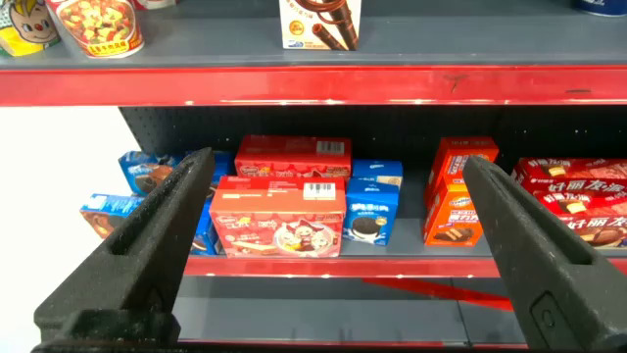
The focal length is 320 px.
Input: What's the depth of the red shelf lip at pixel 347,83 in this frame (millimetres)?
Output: 344 millimetres
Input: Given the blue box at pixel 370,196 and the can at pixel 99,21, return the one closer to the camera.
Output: The can
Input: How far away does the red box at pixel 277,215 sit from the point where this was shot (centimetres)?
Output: 54 centimetres
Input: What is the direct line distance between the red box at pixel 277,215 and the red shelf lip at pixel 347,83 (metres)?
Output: 0.27 metres
